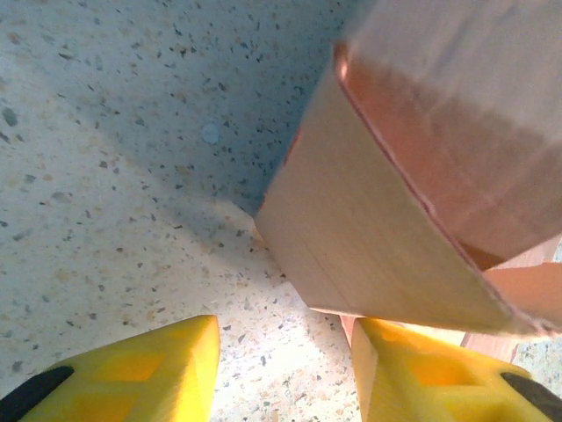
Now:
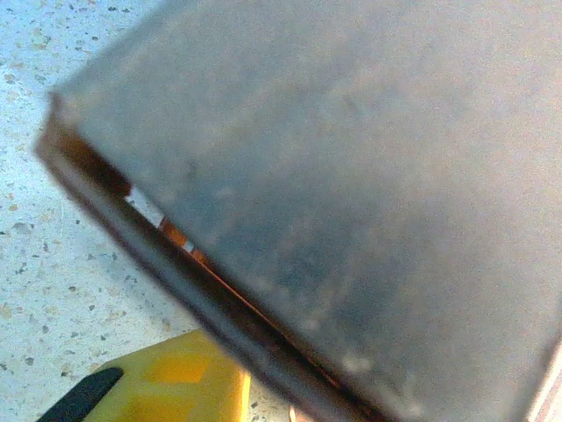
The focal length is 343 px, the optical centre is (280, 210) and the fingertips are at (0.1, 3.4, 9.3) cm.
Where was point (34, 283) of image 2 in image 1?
[83, 248]
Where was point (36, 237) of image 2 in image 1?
[77, 205]
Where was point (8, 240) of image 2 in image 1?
[49, 210]
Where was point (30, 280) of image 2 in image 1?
[79, 246]
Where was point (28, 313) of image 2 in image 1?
[83, 275]
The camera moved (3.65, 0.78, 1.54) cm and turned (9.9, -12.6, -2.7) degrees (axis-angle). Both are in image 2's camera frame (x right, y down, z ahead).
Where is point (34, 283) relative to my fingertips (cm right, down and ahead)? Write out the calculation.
Match in image 1: (83, 248)
Lens distortion: small
With the camera's turn undone = (83, 248) rotated by (-9.9, 12.6, 2.7) degrees = (166, 296)
Shift in x = 166 - 34 = 132 px
Pixels from centre = 166 - 280 = -114 px
Depth = (focal length * move right - pixels from centre * move ahead) / shift = (343 * 3.65 - (-114) * 1.54) / 132 = (1251.95 - (-175.56)) / 132 = 1427.51 / 132 = 10.8 cm
Right of the camera ~ -7.9 cm
Down from the camera ~ 2.3 cm
From the fingertips = (right, down, depth) - fingertips = (-7.9, 2.3, 10.8) - (0.1, 3.4, 9.3) = (-8.0, -1.1, 1.5) cm
Would closing now pinch that exact spot? no
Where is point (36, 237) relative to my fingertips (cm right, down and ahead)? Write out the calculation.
Match in image 1: (77, 205)
Lens distortion: small
With the camera's turn undone = (77, 205) rotated by (-9.9, 12.6, 2.7) degrees = (166, 255)
Shift in x = 166 - 36 = 130 px
Pixels from centre = 166 - 280 = -114 px
Depth = (focal length * move right - pixels from centre * move ahead) / shift = (343 * 3.65 - (-114) * 1.54) / 130 = (1251.95 - (-175.56)) / 130 = 1427.51 / 130 = 11.0 cm
Right of the camera ~ -8.0 cm
Down from the camera ~ 0.9 cm
From the fingertips = (right, down, depth) - fingertips = (-8.0, 0.9, 11.0) - (0.1, 3.4, 9.3) = (-8.1, -2.5, 1.7) cm
Would closing now pinch that exact spot? no
